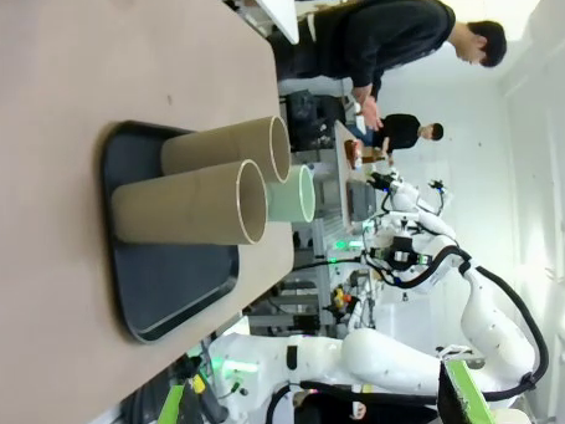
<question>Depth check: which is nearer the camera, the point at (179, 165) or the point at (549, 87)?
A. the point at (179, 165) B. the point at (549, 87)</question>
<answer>A</answer>
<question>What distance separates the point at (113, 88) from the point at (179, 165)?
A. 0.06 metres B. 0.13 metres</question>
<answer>B</answer>
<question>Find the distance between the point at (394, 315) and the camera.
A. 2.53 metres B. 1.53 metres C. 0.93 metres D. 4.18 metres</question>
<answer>A</answer>
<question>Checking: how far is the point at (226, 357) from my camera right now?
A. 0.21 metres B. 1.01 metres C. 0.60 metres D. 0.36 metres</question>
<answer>B</answer>
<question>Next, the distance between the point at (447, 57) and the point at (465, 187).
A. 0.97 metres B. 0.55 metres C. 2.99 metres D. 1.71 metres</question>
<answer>D</answer>
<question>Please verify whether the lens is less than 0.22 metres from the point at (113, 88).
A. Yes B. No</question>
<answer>B</answer>
